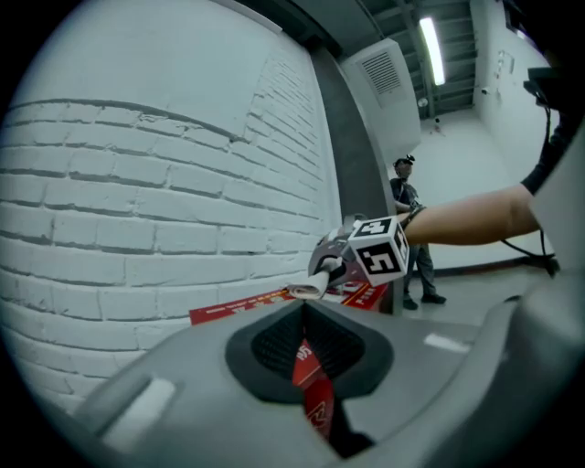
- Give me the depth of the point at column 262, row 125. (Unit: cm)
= 40.5
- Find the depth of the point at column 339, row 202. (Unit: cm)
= 62.6
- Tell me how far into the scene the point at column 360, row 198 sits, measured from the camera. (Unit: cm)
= 55.8
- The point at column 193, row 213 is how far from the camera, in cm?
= 25.0
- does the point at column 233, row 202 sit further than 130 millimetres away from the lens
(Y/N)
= Y
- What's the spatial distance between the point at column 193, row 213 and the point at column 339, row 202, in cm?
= 57.3
